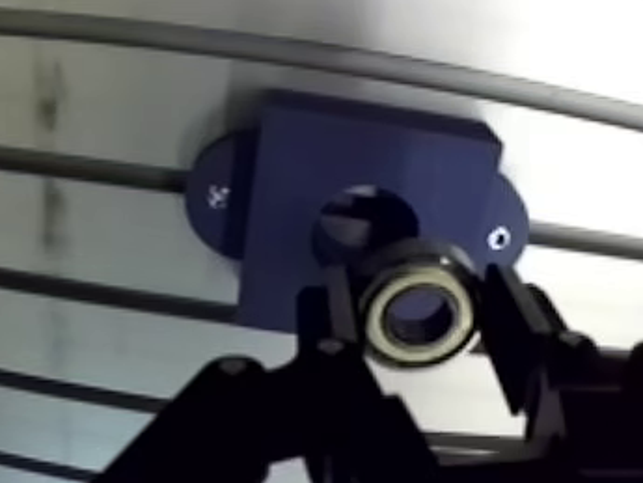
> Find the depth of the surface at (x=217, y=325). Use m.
0.268 m
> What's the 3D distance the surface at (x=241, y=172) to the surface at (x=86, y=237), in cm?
6.6 cm
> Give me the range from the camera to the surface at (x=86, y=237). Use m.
0.251 m
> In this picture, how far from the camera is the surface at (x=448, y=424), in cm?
29.1 cm
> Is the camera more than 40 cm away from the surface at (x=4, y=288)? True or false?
false
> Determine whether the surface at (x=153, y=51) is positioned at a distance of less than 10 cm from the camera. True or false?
false
